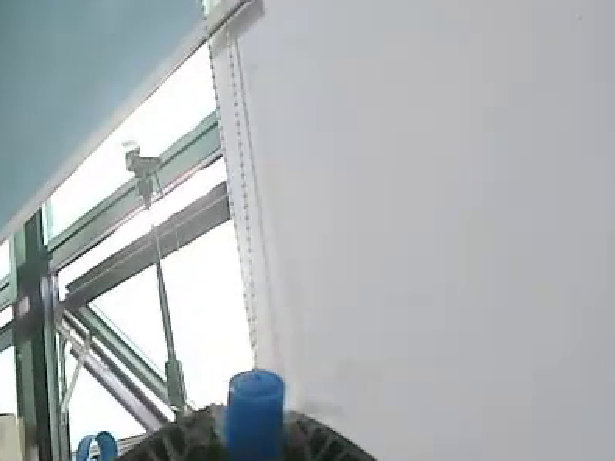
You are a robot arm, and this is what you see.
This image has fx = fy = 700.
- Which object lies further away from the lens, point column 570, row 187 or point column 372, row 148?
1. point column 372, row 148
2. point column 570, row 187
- 1
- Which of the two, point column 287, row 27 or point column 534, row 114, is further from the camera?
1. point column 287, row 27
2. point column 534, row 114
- 1
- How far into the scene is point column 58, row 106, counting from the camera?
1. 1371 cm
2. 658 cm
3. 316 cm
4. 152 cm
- 4
